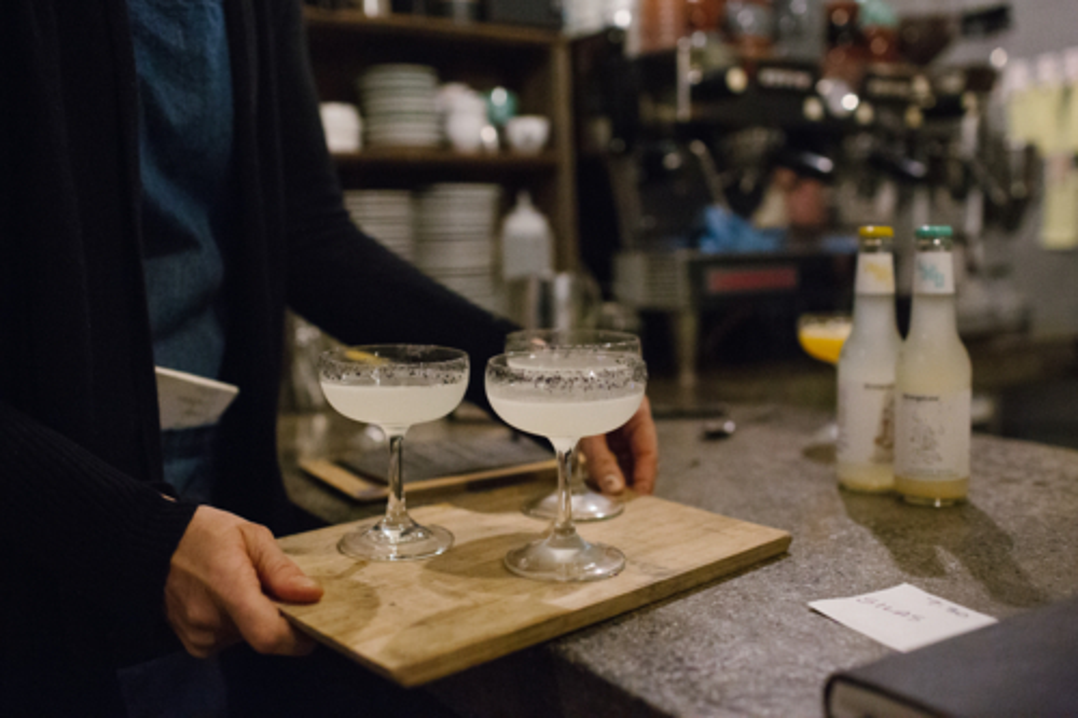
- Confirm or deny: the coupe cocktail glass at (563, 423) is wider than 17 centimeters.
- nope
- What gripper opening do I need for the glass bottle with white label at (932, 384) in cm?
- I'd put it at 5.8 centimeters.
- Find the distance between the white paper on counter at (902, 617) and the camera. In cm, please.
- It's about 84.1 centimeters away.
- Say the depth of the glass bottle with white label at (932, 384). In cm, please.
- About 103.5 centimeters from the camera.
